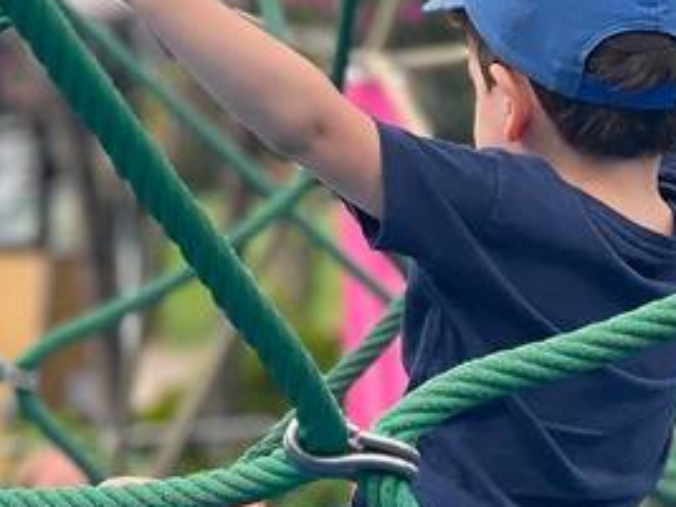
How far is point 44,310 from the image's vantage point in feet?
54.2

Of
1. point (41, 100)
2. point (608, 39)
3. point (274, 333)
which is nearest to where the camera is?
point (274, 333)

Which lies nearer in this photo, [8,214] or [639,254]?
[639,254]

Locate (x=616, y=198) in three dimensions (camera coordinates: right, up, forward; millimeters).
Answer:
(197, 38, 2062)

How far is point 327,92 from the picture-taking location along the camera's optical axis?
1.86 metres

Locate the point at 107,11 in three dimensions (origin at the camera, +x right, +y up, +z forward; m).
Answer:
(-0.87, 0.91, 10.91)

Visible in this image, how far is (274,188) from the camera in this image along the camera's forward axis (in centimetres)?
418

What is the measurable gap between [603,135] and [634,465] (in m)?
0.26

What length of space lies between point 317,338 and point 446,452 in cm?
1167

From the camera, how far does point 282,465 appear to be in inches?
69.1

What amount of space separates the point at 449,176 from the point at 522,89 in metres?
0.14

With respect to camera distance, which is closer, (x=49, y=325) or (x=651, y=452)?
(x=651, y=452)

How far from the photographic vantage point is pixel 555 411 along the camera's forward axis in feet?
6.77

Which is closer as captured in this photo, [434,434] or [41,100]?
[434,434]

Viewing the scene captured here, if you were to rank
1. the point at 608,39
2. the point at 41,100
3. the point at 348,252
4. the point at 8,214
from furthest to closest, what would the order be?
1. the point at 8,214
2. the point at 41,100
3. the point at 348,252
4. the point at 608,39

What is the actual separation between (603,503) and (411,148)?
0.36 metres

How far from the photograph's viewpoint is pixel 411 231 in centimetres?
191

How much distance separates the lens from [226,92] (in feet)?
6.10

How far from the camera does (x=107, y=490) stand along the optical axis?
1.78 m

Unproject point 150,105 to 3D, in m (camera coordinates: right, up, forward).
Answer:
(-1.05, 0.83, 16.21)

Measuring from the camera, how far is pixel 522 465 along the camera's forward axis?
2073mm

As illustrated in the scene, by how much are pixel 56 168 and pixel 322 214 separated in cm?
178

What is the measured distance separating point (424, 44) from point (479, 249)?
36.3 feet
